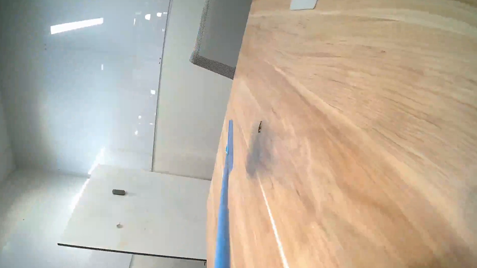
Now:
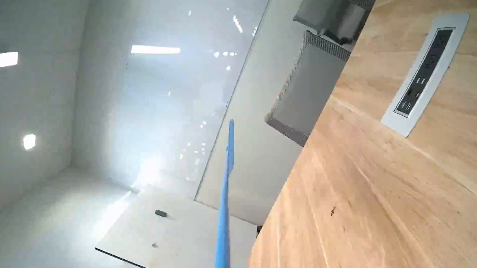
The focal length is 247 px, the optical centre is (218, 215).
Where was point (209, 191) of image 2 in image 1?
[166, 158]
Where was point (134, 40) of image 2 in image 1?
[50, 21]
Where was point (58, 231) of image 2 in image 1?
[19, 237]
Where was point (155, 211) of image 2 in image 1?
[112, 192]
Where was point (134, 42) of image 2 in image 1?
[51, 23]
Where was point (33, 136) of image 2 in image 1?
out of view
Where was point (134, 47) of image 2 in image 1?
[52, 28]
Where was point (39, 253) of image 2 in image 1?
[6, 264]
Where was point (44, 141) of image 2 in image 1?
out of view
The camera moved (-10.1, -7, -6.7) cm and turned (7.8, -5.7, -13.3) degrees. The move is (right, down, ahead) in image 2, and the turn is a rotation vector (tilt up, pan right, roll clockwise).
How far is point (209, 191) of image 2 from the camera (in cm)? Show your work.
Same point in image 1: (166, 158)
Lens distortion: small
Corrected for the turn = (166, 158) rotated by (-7.8, 5.7, 13.3) degrees = (202, 186)
Shift in x = 202 - 209 = -7 px, too small to triangulate
Depth ≈ 317.1 cm
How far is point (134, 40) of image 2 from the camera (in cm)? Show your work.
Same point in image 1: (50, 21)
Lens distortion: too large to triangulate
Depth ≈ 236.0 cm
